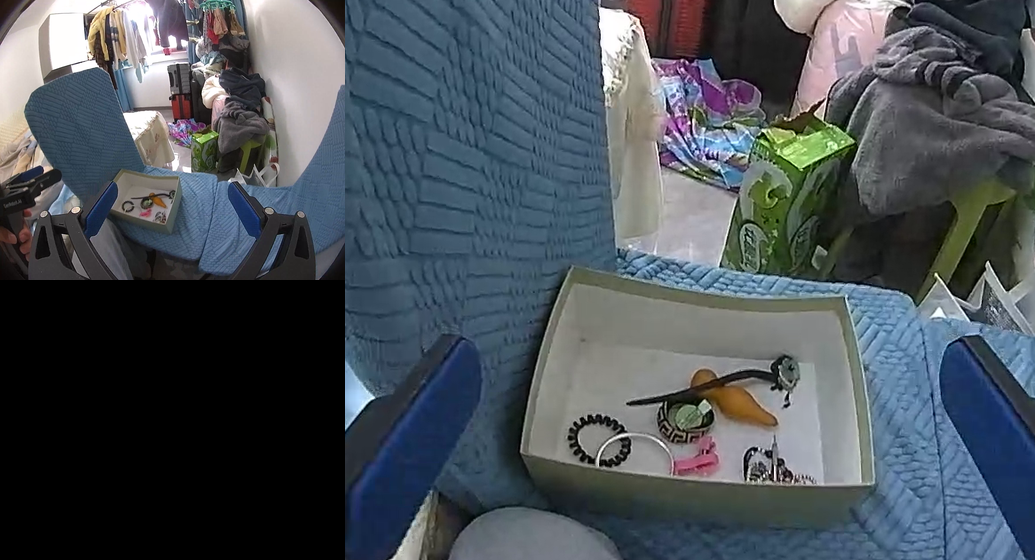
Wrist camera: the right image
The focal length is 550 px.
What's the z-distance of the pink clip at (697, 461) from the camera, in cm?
45.1 cm
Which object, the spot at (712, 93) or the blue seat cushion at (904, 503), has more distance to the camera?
The spot at (712, 93)
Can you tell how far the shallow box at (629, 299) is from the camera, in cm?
47.5 cm
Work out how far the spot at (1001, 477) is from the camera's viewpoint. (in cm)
8.4 cm
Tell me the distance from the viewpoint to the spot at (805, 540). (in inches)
16.4 in
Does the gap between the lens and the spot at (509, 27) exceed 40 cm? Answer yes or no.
No
